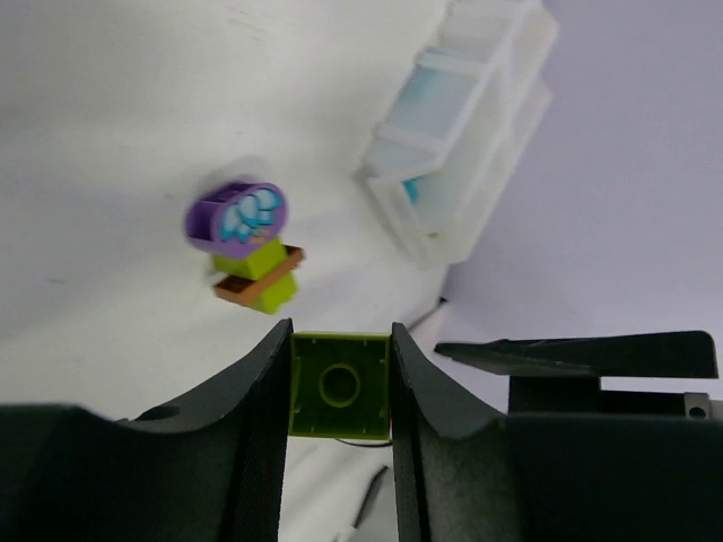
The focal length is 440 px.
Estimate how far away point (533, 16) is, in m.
0.54
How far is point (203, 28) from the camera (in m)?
0.24
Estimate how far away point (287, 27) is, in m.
0.29
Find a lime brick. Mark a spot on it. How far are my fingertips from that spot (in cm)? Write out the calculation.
Where the fingertips would meet: pixel (342, 326), depth ~ 14.9 cm
Lime brick: pixel (340, 369), depth ~ 13.7 cm
Forward = object depth - fingertip depth = 13.7 - 14.9 = -1.2 cm
Right of the fingertips ~ 0.0 cm
Down from the fingertips ~ 1.2 cm
Total distance = sqrt(forward**2 + right**2 + down**2) = sqrt((-1.2)**2 + 0.0**2 + 1.2**2) = 1.7 cm
